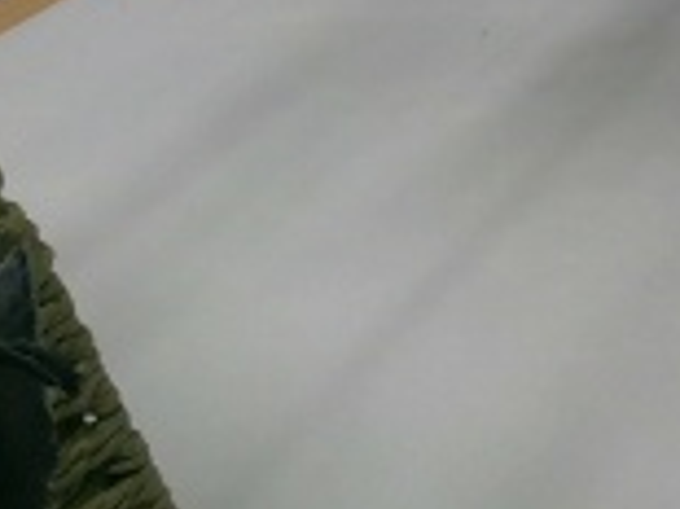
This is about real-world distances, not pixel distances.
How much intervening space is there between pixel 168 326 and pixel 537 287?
0.11 meters

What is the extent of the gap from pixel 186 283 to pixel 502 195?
103 mm

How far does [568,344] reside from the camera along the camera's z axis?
9.78 inches

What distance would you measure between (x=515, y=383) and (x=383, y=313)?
0.05 m

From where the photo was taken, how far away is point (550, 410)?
23.2 centimetres

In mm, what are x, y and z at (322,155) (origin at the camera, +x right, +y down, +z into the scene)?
(-6, -34, 344)

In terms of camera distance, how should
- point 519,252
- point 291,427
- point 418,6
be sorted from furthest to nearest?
1. point 418,6
2. point 519,252
3. point 291,427

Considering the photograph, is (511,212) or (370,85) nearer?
(511,212)

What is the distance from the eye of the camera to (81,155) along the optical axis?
1.231 feet

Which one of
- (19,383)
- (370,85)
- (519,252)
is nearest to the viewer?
(19,383)

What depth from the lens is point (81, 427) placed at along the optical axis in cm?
14.3

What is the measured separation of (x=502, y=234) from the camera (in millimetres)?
290

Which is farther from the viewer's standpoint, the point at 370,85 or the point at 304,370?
the point at 370,85

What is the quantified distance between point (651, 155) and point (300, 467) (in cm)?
15.8

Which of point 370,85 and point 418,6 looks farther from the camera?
point 418,6

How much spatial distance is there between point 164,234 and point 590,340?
0.486 feet

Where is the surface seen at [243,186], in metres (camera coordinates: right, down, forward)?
(-0.034, -0.023, 0.337)

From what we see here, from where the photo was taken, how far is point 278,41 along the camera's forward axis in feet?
1.40

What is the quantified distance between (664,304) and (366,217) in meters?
0.10

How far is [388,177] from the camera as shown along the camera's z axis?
0.33m

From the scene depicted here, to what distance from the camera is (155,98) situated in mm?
403

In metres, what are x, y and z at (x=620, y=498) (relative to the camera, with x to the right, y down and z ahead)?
(0.063, 0.054, 0.208)

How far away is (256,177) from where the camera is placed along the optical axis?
1.117 feet
